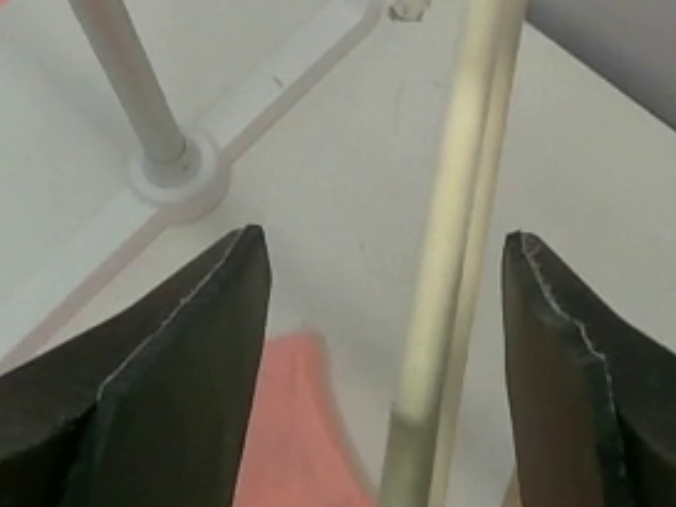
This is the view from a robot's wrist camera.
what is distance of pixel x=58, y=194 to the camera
64.6cm
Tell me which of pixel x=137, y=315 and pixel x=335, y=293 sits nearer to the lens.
Pixel x=137, y=315
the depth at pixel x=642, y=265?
57.6cm
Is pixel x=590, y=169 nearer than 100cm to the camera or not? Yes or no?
Yes
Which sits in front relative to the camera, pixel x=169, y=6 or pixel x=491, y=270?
Pixel x=491, y=270
